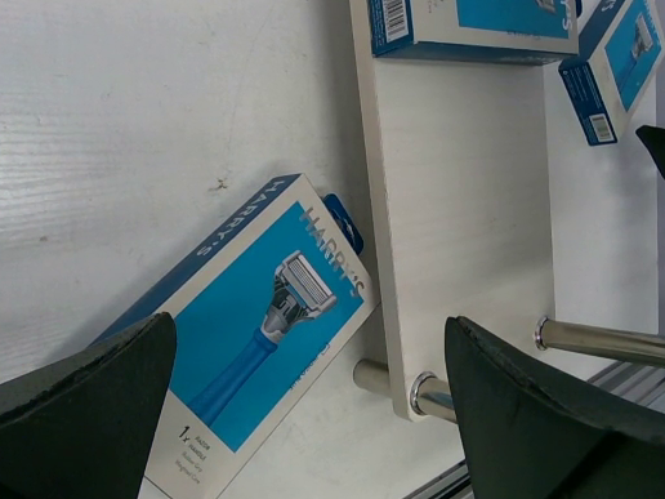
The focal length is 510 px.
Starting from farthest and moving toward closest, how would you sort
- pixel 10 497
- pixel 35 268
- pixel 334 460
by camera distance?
1. pixel 334 460
2. pixel 35 268
3. pixel 10 497

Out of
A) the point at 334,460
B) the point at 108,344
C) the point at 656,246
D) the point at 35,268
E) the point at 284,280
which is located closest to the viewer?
the point at 108,344

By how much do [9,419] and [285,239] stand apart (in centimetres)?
24.7

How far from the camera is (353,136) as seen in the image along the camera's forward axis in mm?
391

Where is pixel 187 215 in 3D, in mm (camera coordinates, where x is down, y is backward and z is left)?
(-20, -312, 89)

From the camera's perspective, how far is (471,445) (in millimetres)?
122

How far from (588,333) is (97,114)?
394 millimetres

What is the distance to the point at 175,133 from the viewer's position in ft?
1.003

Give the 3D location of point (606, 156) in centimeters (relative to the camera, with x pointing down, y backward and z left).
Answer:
(-11.7, -64.5, -34.7)

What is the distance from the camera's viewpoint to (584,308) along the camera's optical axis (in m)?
0.627

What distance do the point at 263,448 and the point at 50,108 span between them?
9.84 inches

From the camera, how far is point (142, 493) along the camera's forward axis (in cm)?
29.9

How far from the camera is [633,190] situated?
702mm

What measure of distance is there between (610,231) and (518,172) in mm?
327

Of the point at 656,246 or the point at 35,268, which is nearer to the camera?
the point at 35,268

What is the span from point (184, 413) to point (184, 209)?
0.121 metres

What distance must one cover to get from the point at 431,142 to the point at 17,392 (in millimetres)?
307

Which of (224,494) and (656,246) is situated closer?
(224,494)

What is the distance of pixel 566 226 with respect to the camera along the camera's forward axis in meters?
0.591

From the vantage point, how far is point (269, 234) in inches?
12.22

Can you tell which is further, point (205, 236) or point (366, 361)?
point (366, 361)

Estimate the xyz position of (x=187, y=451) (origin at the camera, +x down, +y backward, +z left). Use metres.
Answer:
(0.115, -0.283, 0.083)

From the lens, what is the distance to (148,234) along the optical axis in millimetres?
298
